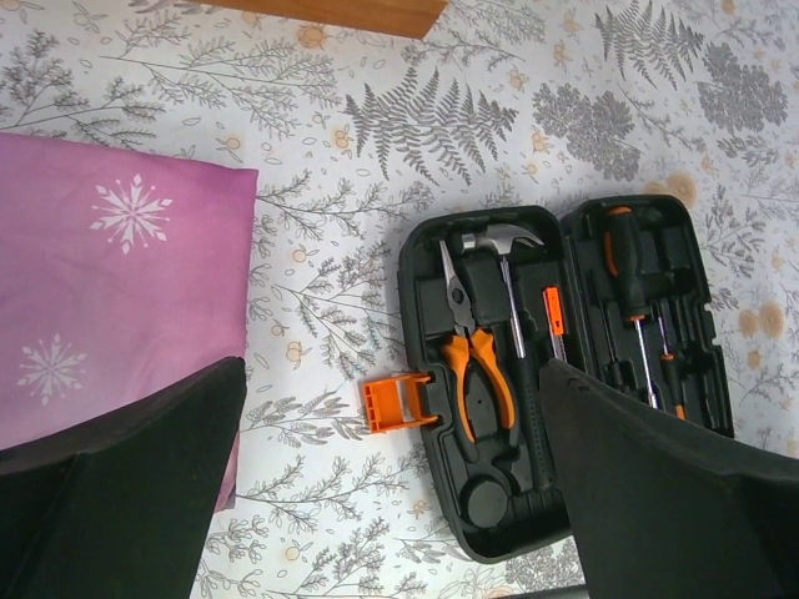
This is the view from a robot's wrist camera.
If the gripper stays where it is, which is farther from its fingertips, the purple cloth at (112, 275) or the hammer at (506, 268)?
hammer

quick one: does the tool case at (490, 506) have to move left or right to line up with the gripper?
left

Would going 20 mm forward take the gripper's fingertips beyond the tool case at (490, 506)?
Nope

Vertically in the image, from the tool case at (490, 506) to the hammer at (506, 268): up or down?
up

